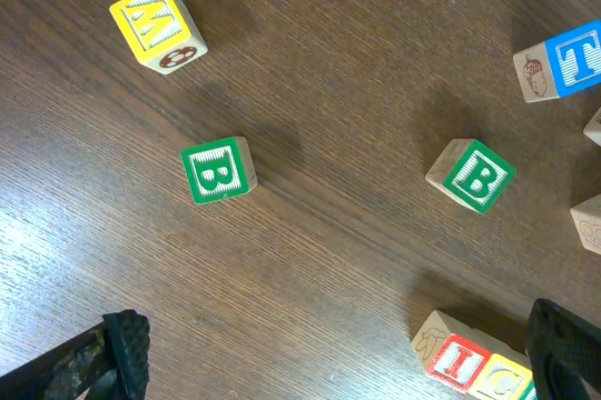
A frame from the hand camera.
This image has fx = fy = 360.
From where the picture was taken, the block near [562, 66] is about 18.4 cm away.
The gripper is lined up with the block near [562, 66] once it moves 12.3 cm to the right and 5.4 cm up.
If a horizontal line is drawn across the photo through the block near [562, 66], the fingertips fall below it.
